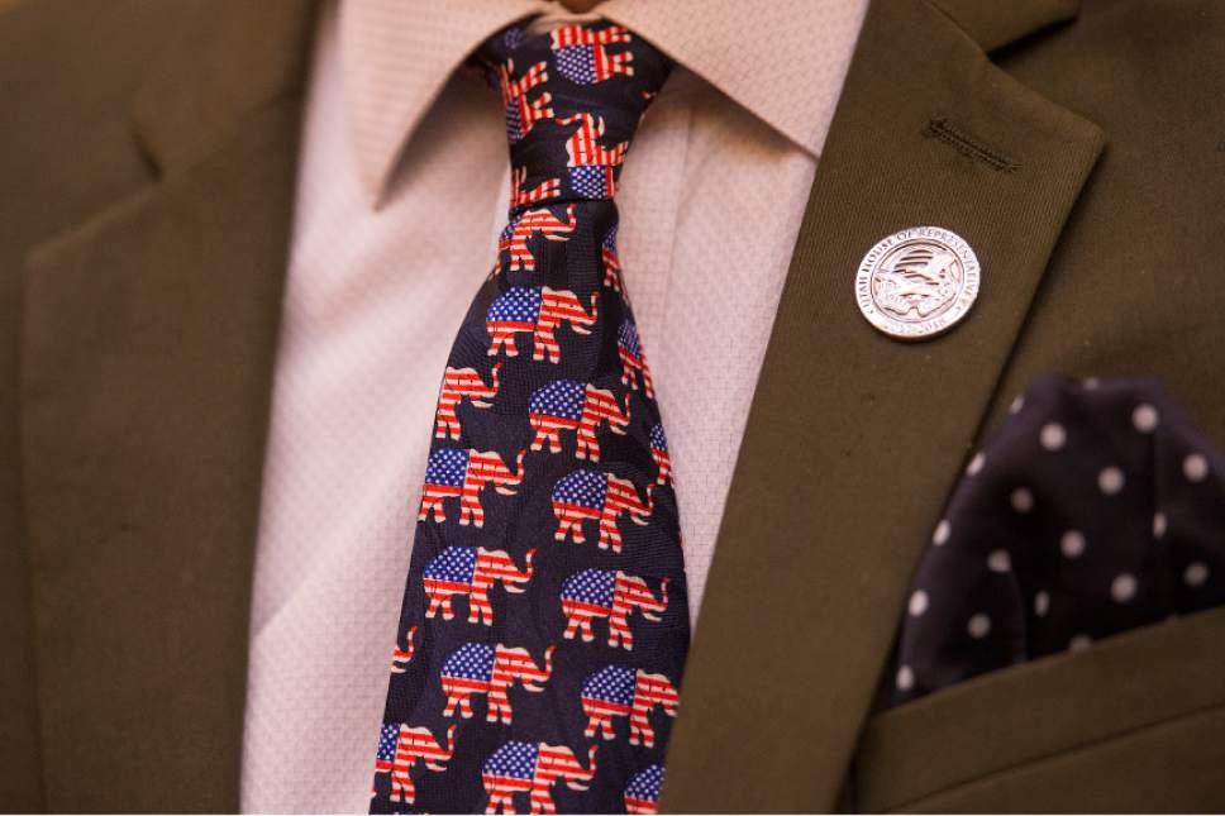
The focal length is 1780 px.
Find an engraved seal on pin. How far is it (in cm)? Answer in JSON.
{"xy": [918, 282], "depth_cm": 38.6}
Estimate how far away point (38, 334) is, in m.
0.432
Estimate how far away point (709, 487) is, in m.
0.402
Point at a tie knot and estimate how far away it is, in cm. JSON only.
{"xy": [571, 106], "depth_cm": 42.5}
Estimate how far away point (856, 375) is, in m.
0.381
